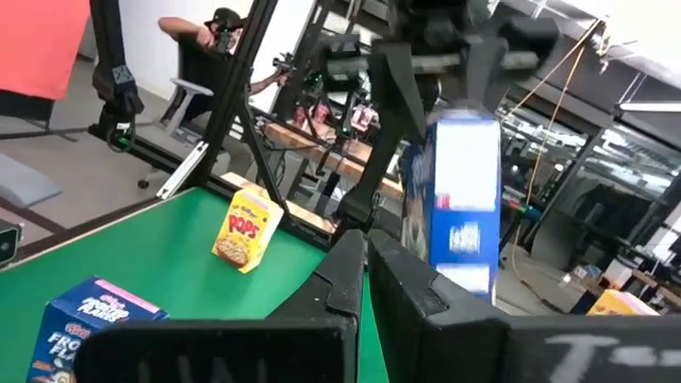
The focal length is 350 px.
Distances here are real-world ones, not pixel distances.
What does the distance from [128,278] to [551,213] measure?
4510 millimetres

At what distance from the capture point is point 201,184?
85.1 centimetres

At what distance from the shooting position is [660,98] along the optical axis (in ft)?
12.03

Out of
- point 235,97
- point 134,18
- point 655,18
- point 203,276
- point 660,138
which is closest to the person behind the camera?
point 203,276

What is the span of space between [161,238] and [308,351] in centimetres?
67.1

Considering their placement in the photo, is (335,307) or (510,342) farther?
(335,307)

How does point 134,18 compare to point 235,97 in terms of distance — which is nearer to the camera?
point 235,97

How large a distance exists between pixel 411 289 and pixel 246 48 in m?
0.80

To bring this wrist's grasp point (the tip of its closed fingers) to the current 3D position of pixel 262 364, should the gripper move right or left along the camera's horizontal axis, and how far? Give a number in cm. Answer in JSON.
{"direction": "left", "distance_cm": 1.9}

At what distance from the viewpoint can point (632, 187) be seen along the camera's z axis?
3.91m

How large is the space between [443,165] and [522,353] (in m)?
0.18

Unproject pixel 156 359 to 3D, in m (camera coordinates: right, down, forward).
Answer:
(-0.019, 0.017, 0.036)

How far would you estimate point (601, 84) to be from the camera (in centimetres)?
375.9

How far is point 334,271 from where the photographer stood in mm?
77

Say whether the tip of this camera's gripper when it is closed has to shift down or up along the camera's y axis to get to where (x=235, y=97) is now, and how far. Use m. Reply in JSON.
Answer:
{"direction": "up", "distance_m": 0.230}

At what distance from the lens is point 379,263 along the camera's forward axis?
8.6cm

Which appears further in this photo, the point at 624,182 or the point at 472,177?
the point at 624,182

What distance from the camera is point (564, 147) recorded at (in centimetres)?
393.9

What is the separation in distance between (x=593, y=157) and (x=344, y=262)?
15.843 ft

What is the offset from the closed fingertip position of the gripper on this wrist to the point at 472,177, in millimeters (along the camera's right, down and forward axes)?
(67, -27, 93)

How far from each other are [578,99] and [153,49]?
4593mm

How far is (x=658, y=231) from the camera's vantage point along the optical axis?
3.87 meters

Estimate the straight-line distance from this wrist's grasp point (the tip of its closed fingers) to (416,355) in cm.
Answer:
4.9

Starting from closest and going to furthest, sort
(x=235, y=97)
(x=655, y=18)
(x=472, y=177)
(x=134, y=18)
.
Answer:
1. (x=472, y=177)
2. (x=235, y=97)
3. (x=655, y=18)
4. (x=134, y=18)

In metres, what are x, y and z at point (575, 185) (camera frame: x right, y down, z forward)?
(2.723, -0.064, 3.997)

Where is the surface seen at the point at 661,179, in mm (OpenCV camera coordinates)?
(3612, -133, 3871)

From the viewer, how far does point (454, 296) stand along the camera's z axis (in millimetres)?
65
